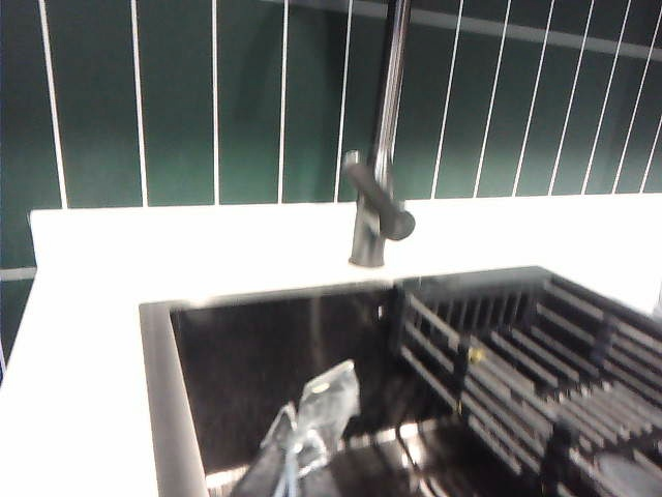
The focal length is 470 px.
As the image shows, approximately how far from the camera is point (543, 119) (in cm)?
71.4

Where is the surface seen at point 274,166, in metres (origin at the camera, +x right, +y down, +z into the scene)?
(-0.079, -0.101, 0.565)

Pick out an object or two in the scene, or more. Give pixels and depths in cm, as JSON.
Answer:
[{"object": "sink", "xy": [270, 353], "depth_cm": 48.0}]

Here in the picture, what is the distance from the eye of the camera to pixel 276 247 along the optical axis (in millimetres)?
586

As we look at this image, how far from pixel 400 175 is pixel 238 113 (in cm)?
23.5

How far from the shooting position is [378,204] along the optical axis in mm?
472

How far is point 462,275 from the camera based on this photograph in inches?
21.83

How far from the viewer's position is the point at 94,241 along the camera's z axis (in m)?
0.500

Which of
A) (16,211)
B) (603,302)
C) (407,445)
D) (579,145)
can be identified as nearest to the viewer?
(16,211)

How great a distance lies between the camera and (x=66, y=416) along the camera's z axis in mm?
286

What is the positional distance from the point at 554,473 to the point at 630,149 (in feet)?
2.240

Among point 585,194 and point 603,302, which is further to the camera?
point 585,194

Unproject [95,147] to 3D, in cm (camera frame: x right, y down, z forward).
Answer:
(-24.9, -10.4, 48.1)

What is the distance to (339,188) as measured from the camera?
0.612m

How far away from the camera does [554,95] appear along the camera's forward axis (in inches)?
27.90

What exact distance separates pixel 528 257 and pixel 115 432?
0.555m

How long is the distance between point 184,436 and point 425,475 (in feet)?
1.143
